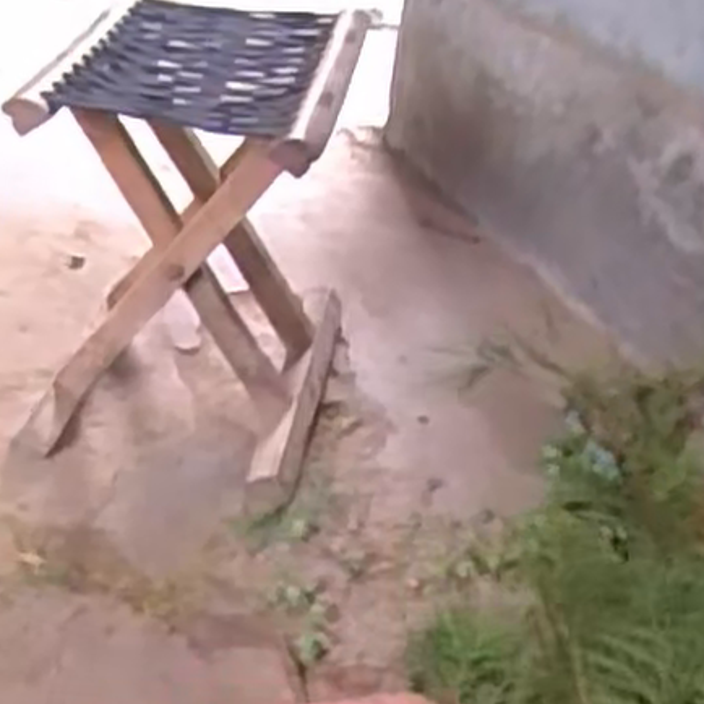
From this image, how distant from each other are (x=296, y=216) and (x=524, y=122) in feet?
1.30

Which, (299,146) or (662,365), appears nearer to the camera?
(299,146)

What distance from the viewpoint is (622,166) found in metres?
1.19

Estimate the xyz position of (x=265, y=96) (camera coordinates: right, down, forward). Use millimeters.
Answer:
(-67, -198, 919)

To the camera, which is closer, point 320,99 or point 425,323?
point 320,99

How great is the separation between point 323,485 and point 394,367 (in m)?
0.18

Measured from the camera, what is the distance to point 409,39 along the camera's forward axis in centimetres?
150.0

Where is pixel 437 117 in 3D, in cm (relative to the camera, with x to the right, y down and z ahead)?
(10.1, -27.8, 142.7)

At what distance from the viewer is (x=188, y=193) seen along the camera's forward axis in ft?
3.39

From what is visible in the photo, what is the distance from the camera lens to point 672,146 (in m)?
1.14

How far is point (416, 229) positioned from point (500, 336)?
323 millimetres

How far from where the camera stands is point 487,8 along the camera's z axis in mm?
1375

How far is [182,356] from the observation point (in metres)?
1.14

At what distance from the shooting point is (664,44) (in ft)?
3.90

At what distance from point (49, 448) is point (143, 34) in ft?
1.22

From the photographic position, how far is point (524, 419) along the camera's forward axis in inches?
44.67

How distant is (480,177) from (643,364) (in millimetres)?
315

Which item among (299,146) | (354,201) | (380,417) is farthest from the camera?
(354,201)

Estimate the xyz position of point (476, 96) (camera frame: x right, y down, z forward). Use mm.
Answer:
(138, -285, 1346)

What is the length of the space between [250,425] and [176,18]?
1.204ft

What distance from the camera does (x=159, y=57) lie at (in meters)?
0.98

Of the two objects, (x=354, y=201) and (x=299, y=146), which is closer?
(x=299, y=146)

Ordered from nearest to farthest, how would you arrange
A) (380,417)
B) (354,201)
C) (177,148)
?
1. (177,148)
2. (380,417)
3. (354,201)
